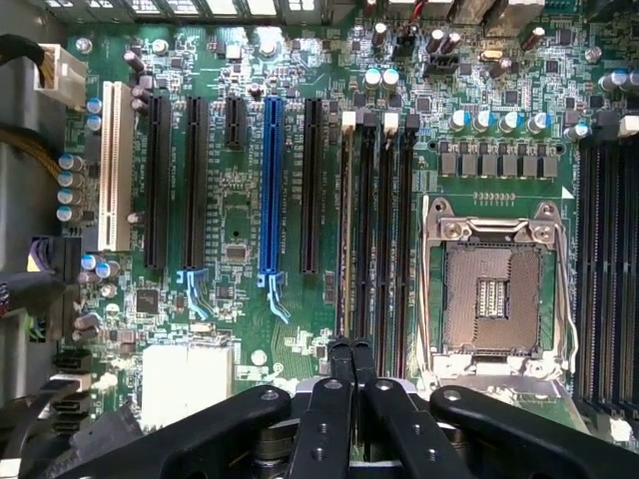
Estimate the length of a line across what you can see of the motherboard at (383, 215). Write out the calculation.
True size ≈ 27.2 cm
Opposite edges: (58, 215), (578, 215)
Size in the image = 578 - 58 = 520 px
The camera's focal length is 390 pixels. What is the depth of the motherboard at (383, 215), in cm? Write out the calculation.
Depth = focal length * true size / size in the image = 390 * 27.2 / 520 = 20.4 cm
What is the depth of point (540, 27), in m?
0.194
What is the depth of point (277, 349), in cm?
20.9
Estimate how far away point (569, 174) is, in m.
0.204
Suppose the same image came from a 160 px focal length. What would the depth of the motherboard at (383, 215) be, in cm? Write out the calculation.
Depth = focal length * true size / size in the image = 160 * 27.2 / 520 = 8.4 cm
